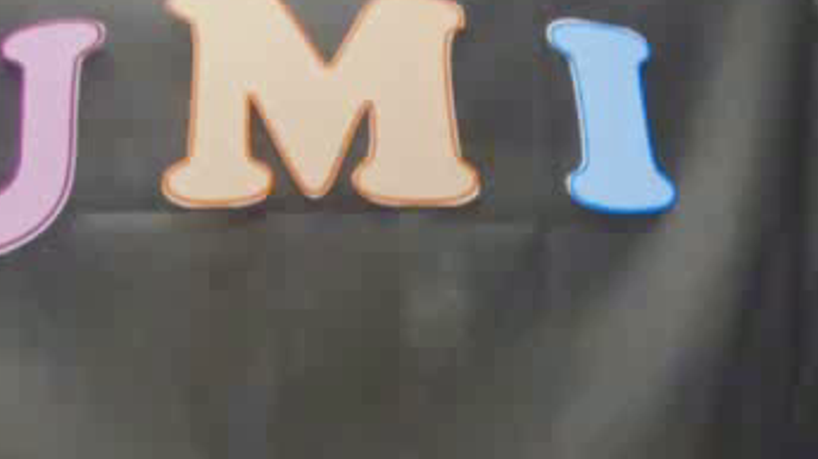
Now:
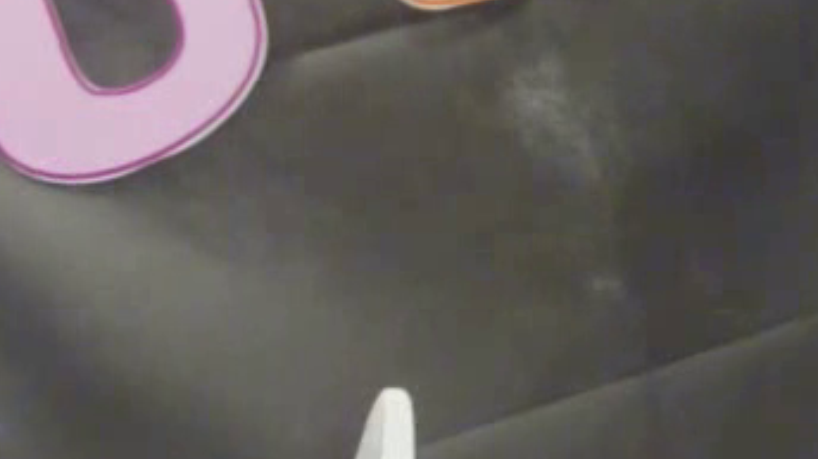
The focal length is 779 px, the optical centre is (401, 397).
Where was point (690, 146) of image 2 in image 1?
[360, 355]
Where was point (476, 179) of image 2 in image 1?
[177, 340]
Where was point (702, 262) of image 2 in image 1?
[334, 450]
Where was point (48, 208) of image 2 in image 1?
out of view
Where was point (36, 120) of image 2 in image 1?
out of view
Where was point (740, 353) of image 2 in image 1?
out of view
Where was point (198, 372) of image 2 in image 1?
out of view
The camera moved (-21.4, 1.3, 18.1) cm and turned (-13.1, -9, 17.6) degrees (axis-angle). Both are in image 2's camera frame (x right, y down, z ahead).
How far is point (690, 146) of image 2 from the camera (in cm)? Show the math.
Match in image 1: (360, 355)
Lens distortion: too large to triangulate
Estimated depth: about 62.4 cm
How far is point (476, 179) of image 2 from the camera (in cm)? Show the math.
Match in image 1: (177, 340)
Lens distortion: too large to triangulate
Estimated depth: about 62.3 cm
